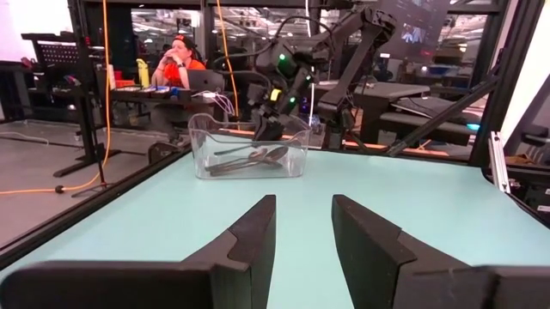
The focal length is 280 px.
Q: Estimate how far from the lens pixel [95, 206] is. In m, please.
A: 0.44
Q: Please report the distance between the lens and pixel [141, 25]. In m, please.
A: 3.63
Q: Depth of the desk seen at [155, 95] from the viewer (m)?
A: 2.33
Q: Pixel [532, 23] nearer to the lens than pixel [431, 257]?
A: No
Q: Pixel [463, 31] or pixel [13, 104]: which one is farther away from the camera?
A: pixel [13, 104]
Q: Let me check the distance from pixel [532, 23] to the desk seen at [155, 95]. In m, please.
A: 2.36
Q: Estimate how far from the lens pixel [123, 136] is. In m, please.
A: 3.69
